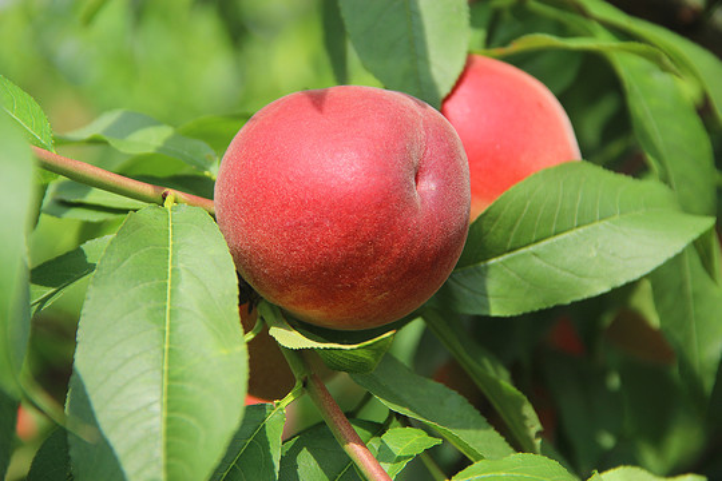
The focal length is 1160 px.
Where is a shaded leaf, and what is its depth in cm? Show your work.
Location: (567, 239)
Endpoints: (439, 293), (709, 218)
Size in pixels = √((709 − 439)² + (293 − 218)²) = 280 px
Actual size ≈ 9.0 cm
Depth = focal length × actual size ÷ size in pixels = 1160 × 9.0 ÷ 280 = 37.3 cm
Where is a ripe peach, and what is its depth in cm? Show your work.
Location: (344, 203)
Endpoints: (215, 203), (469, 201)
Size in pixels = √((469 − 215)² + (203 − 201)²) = 254 px
Actual size ≈ 7.0 cm
Depth = focal length × actual size ÷ size in pixels = 1160 × 7.0 ÷ 254 = 32.0 cm
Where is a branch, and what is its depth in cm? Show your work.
Location: (115, 181)
Endpoints: (35, 155), (214, 210)
Size in pixels = √((214 − 35)² + (210 − 155)²) = 187 px
Actual size ≈ 5.1 cm
Depth = focal length × actual size ÷ size in pixels = 1160 × 5.1 ÷ 187 = 31.6 cm
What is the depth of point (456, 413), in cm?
35.3
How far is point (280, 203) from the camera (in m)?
0.314
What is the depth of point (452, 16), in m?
0.389
